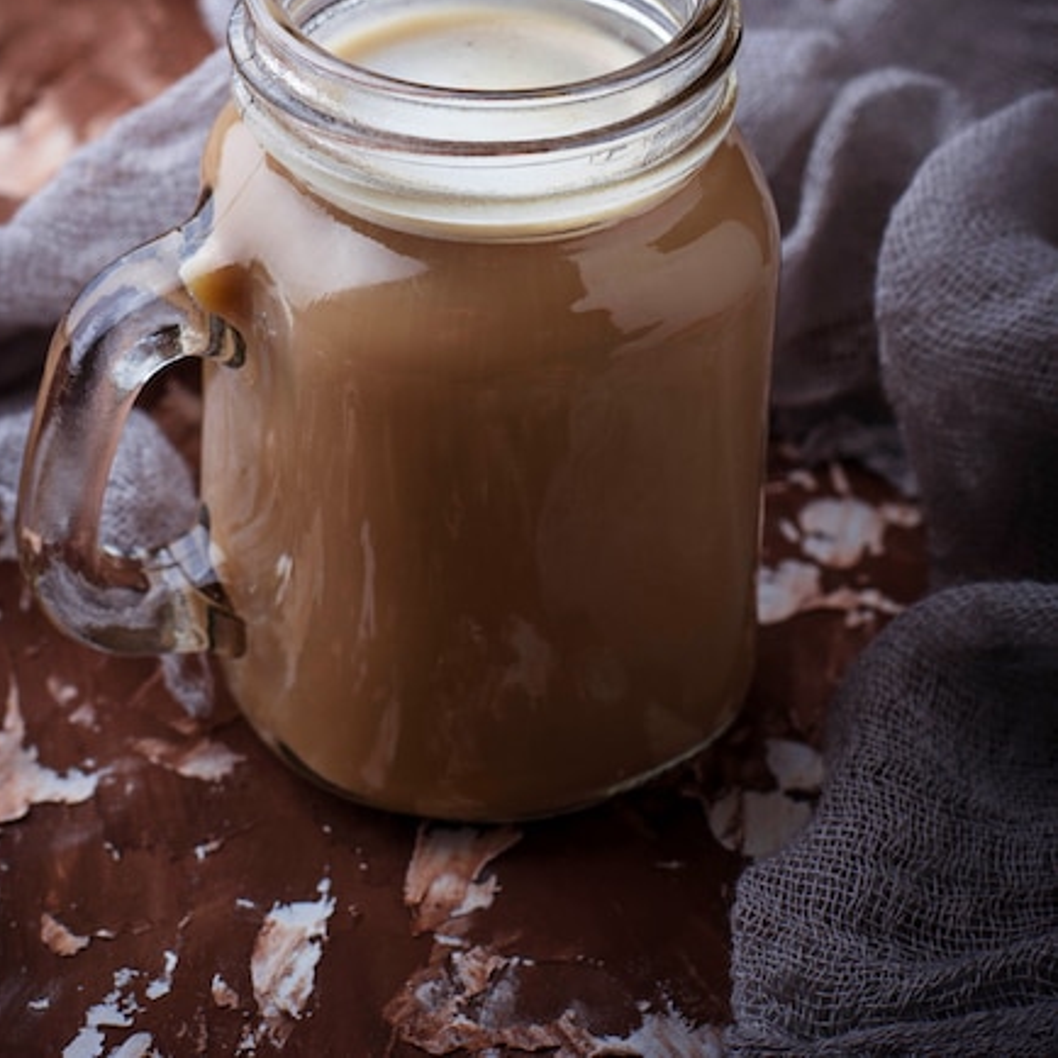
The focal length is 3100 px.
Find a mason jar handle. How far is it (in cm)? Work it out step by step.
Position in the image: (86, 449)
Edges: (115, 649), (125, 254)
Size in the image = √((125 - 115)² + (649 - 254)²) = 395 px
True size ≈ 5.7 cm
Depth = focal length × true size / size in the image = 3100 × 5.7 / 395 = 44.7 cm
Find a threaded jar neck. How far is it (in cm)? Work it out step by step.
Position in the image: (532, 49)
Edges: (230, 40), (732, 59)
Size in the image = √((732 - 230)² + (59 - 40)²) = 502 px
True size ≈ 7.0 cm
Depth = focal length × true size / size in the image = 3100 × 7.0 / 502 = 43.2 cm
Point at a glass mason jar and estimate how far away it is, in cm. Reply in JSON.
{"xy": [452, 349], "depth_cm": 41.1}
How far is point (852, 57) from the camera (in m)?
0.556
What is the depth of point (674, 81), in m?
0.412
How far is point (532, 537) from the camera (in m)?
0.426
